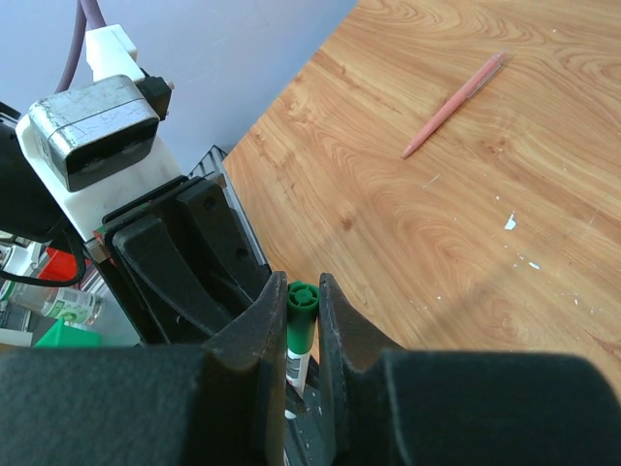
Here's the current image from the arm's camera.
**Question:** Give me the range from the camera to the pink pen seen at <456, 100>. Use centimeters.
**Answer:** 39.3

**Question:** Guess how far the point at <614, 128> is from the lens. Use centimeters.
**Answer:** 29.4

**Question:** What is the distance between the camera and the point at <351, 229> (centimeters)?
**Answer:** 42.9

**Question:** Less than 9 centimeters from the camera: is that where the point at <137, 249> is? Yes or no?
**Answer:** No

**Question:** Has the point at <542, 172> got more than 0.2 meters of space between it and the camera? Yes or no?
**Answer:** Yes

